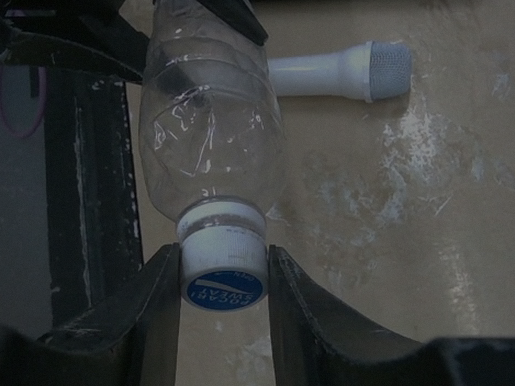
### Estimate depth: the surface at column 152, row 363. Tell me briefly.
The camera is 8.7 cm from the surface at column 152, row 363.

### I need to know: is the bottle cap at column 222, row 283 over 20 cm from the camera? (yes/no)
No

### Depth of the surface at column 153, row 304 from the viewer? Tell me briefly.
Somewhere near 9.1 cm.

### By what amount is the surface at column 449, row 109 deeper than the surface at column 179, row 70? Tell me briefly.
Around 19.0 cm deeper.

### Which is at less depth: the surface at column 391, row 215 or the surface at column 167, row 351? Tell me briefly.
Pretty sure it's the surface at column 167, row 351.

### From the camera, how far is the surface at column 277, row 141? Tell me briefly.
It's roughly 17.1 cm from the lens.

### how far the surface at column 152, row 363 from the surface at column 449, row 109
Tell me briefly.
I get 34.8 cm.

